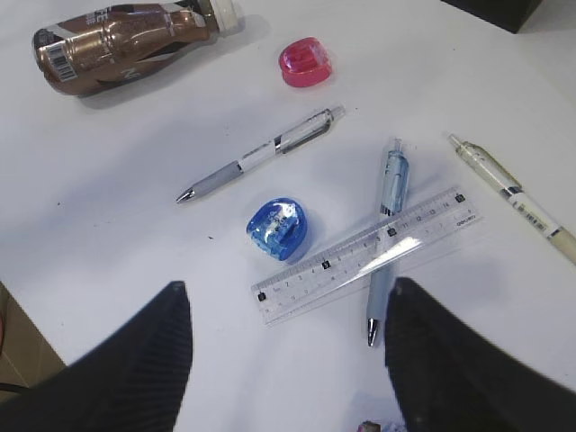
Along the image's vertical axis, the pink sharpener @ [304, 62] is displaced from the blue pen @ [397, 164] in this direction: up.
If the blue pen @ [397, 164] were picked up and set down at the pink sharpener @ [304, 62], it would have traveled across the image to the left.
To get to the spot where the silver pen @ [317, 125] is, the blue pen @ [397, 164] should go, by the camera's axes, 5.7 cm left, 3.2 cm up and 2.4 cm forward.
